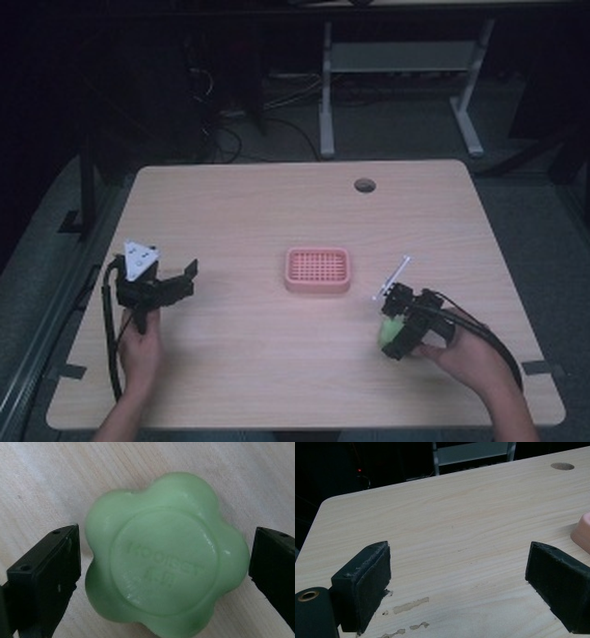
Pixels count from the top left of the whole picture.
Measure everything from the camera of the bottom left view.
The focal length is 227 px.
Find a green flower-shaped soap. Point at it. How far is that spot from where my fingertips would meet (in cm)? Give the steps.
Where the fingertips would meet: at (160, 534), depth ≈ 11.2 cm
Green flower-shaped soap: at (162, 554), depth ≈ 8.0 cm
Forward = object depth − fingertip depth = 8.0 − 11.2 = -3.2 cm
Right of the fingertips ≈ -0.2 cm
Down from the fingertips ≈ 0.5 cm
Total distance = √(forward² + right² + down²) = √((-3.2)² + (-0.2)² + 0.5²) = 3.2 cm
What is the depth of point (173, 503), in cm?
7.9
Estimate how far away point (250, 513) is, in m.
0.113
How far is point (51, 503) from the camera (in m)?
0.111
